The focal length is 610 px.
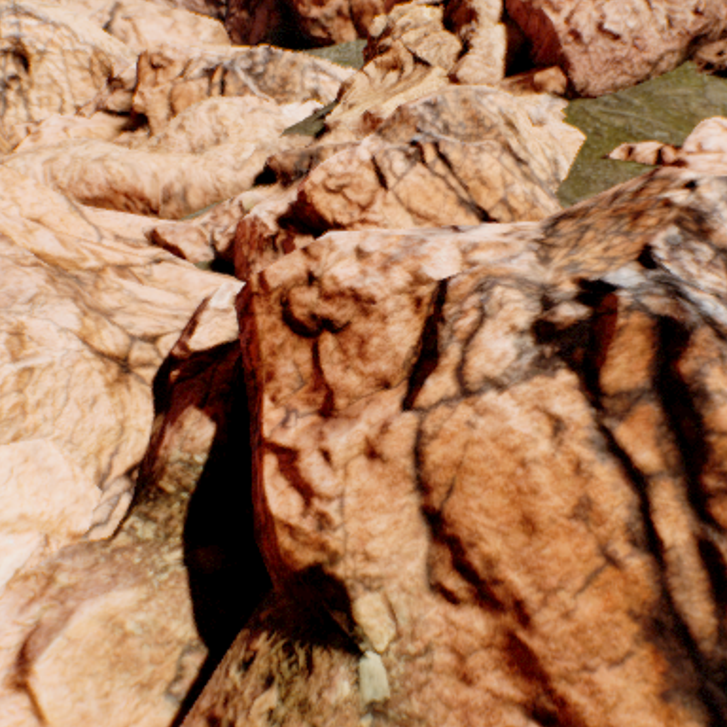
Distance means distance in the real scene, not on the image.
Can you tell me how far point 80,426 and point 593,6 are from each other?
16739mm

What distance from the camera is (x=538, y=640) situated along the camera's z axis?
6306 mm

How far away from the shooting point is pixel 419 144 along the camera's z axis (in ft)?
43.3

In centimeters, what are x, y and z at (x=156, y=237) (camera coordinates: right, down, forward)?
(-568, -352, 1638)

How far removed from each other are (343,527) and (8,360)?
6381 millimetres

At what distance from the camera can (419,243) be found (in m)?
8.44

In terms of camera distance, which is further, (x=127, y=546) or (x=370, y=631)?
(x=127, y=546)

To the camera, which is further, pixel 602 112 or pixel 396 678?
pixel 602 112

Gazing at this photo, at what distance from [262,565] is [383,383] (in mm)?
3561

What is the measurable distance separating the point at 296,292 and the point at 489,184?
6.66 meters

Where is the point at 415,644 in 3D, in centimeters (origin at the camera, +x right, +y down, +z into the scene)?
(55, 289, 668)

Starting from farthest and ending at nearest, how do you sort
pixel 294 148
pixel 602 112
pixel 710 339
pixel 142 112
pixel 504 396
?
pixel 142 112 → pixel 294 148 → pixel 602 112 → pixel 504 396 → pixel 710 339

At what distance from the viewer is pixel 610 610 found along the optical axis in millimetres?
6031

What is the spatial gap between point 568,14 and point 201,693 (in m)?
18.0

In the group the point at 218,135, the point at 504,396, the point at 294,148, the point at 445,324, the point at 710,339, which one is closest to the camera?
the point at 710,339

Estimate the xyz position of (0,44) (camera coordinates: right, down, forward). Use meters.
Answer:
(-27.28, -24.11, 43.52)

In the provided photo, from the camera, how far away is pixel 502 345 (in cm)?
686

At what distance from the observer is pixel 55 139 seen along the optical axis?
35.7 m

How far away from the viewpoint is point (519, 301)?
7087mm

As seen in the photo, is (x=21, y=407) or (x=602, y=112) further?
(x=602, y=112)

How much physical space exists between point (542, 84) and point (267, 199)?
28.0 ft

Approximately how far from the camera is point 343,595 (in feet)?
22.7

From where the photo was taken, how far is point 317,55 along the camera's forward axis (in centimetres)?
6738
